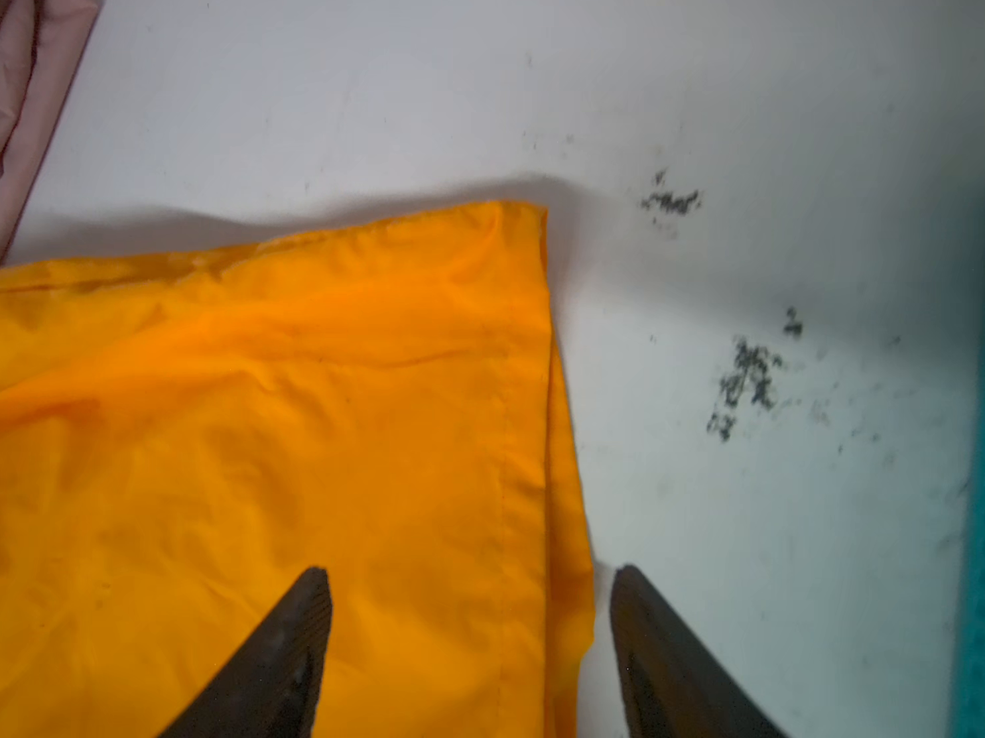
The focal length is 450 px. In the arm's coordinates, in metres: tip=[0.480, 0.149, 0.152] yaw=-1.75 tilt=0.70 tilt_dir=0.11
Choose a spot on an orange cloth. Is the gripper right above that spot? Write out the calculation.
Orange cloth: at (127, 435)
Where the gripper would land: (528, 499)
Gap right in the image ~ -0.236 m
Gap up in the image ~ 0.027 m
Image right, in the arm's axes = (cos(yaw), sin(yaw)) = (cos(-1.75), sin(-1.75)) = (-0.178, -0.984)
Image up, in the arm's axes = (-sin(yaw), cos(yaw)) = (0.984, -0.178)
Move = gap right * image right + gap up * image up = -0.236 * (-0.178, -0.984) + 0.027 * (0.984, -0.178) = (0.069, 0.227) m
New position = tip + move = (0.480, 0.149) + (0.069, 0.227) = (0.549, 0.376) m
Distance to move = sqrt(0.069**2 + 0.227**2) = 0.237 m
Lined up (within 0.02 m)? 0.237 >= 0.02, so no
